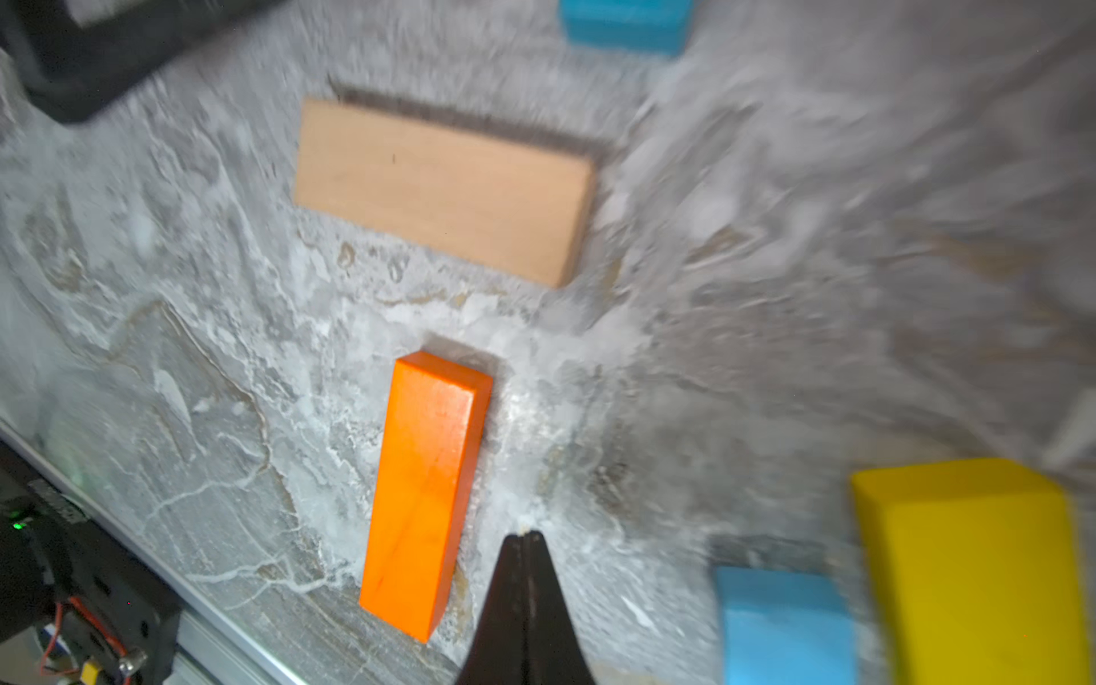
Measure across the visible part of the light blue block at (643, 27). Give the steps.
Actual size ≈ 2.9 cm
Edges: (564, 27), (688, 27)
Size in the image = 688 − 564 = 124 px
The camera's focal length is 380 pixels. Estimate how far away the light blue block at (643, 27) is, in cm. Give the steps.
Depth = focal length × actual size / size in the image = 380 × 2.9 / 124 = 8.9 cm
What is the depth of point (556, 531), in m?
0.12
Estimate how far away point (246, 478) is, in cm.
16.5
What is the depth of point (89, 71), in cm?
10.9
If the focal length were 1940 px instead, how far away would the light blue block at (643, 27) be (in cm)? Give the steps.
Depth = focal length × actual size / size in the image = 1940 × 2.9 / 124 = 45.4 cm
